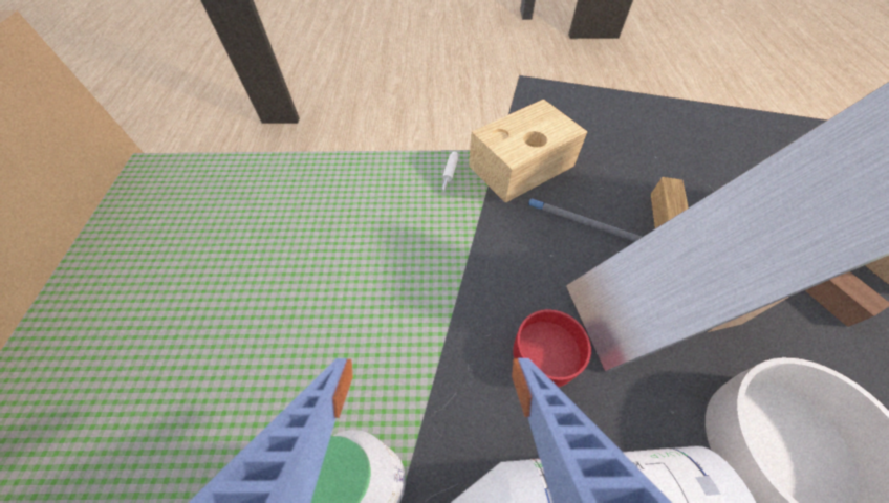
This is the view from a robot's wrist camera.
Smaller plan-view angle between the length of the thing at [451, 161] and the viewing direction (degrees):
13
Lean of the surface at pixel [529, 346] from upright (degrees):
90
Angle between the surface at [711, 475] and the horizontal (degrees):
32
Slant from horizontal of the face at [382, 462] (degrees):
68
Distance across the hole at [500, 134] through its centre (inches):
0.7
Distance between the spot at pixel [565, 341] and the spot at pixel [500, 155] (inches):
7.0
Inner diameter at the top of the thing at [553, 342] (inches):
2.0
